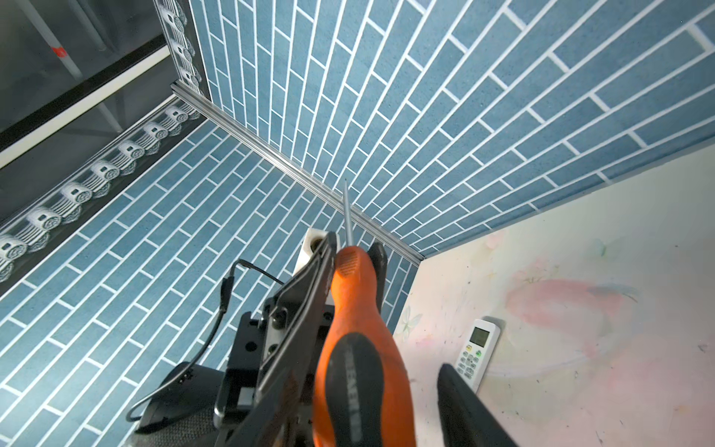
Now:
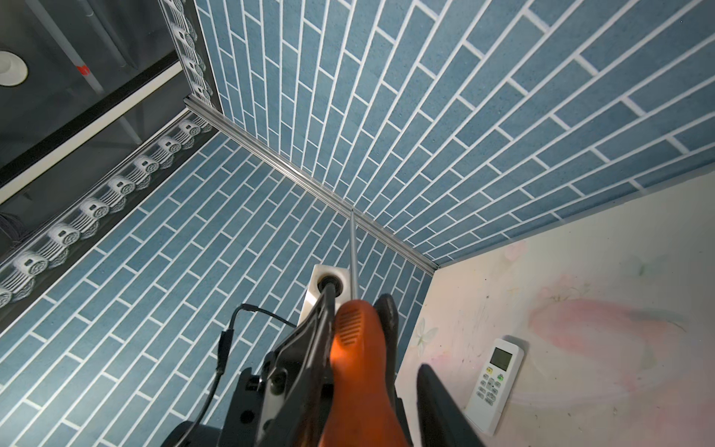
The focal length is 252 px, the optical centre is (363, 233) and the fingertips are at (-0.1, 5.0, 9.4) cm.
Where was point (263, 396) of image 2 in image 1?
[266, 330]
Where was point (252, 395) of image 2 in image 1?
[254, 330]
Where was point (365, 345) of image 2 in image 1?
[361, 276]
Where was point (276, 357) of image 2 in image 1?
[276, 300]
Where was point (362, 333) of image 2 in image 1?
[359, 267]
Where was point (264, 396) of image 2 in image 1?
[267, 330]
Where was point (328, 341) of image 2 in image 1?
[330, 273]
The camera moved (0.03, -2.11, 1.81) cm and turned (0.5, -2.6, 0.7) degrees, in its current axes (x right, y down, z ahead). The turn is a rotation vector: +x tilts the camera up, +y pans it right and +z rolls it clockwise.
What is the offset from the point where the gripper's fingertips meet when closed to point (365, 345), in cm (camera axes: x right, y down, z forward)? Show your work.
Same point in image 1: (361, 276)
Lens distortion: small
Without the rotation = (361, 276) rotated by (-0.5, 2.6, -0.7) degrees = (373, 278)
Disparity in y = 278 − 345 = -67 px
Pixels from centre = 278 − 233 = 45 px
Depth = (focal length × move down − pixels from centre × move ahead) / disparity = (252 × (-2.11) − 45 × 1.81) / (-67) = (-531.72 − 81.45) / (-67) = -613.17 / (-67) = 9.2 cm
Right of the camera ≈ 0.1 cm
Down from the camera ≈ 3.8 cm
From the fingertips = (right, down, depth) − fingertips = (0.1, 3.8, 9.2) − (-0.1, 5.0, 9.4) = (0.2, -1.2, -0.2) cm
Is that point where the fingertips would close? maybe
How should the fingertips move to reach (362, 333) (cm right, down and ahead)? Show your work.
Same point in image 1: (359, 267)
Lens distortion: small
Without the rotation = (359, 267) rotated by (-0.5, 2.6, -0.7) degrees = (371, 269)
Disparity in y = 269 − 333 = -64 px
Pixels from centre = 269 − 233 = 36 px
Depth = (focal length × move down − pixels from centre × move ahead) / disparity = (252 × (-2.11) − 36 × 1.81) / (-64) = (-531.72 − 65.16) / (-64) = -596.88 / (-64) = 9.3 cm
Right of the camera ≈ 0.0 cm
Down from the camera ≈ 3.4 cm
From the fingertips = (right, down, depth) − fingertips = (0.0, 3.4, 9.3) − (-0.1, 5.0, 9.4) = (0.1, -1.6, -0.1) cm
Is that point where the fingertips would close? maybe
